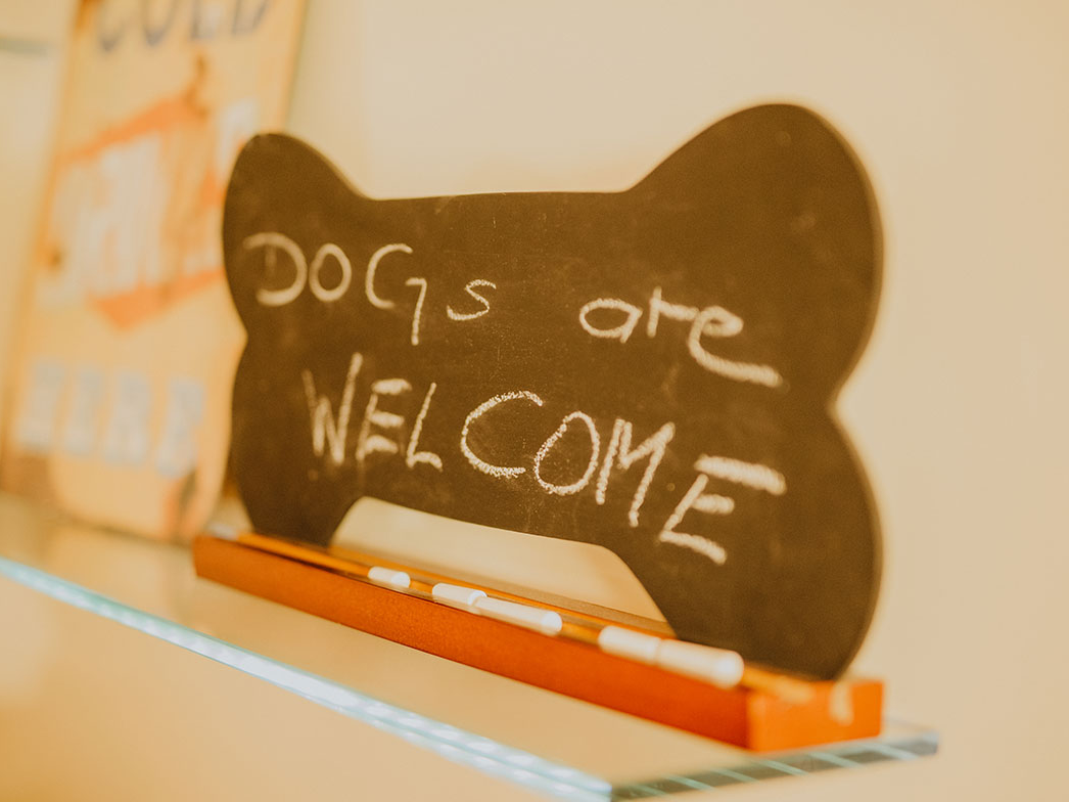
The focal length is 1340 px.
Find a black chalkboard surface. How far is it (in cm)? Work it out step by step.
Location: (579, 371)
Edge pixels: (234, 297), (840, 430)
Size in pixels = √((840 − 234)² + (430 − 297)²) = 620 px
Physical size ≈ 23.8 cm
Depth = focal length × physical size / size in pixels = 1340 × 23.8 / 620 = 51.4 cm
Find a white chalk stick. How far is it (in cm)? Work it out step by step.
Location: (701, 663)
Edge pixels: (656, 651), (743, 673)
Size in pixels = √((743 − 656)² + (673 − 651)²) = 90 px
Physical size ≈ 3.0 cm
Depth = focal length × physical size / size in pixels = 1340 × 3.0 / 90 = 44.7 cm
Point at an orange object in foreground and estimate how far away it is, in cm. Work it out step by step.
Location: (550, 659)
Edge pixels: (194, 558), (874, 733)
Size in pixels = √((874 − 194)² + (733 − 558)²) = 702 px
Physical size ≈ 25.8 cm
Depth = focal length × physical size / size in pixels = 1340 × 25.8 / 702 = 49.2 cm
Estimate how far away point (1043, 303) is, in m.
0.461
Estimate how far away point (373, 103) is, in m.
0.678
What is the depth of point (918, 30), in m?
0.486
